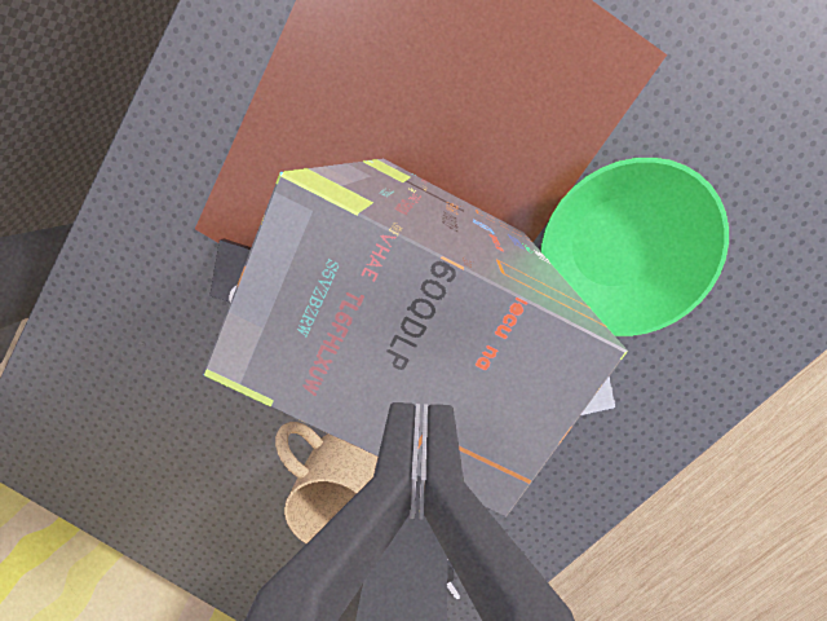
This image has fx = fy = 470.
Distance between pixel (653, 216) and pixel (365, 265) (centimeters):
29.4
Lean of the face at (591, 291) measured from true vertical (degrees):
50
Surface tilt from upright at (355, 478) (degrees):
0
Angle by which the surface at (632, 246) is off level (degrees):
0
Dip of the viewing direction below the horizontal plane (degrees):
71
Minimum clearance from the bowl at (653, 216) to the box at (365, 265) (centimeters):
0.8
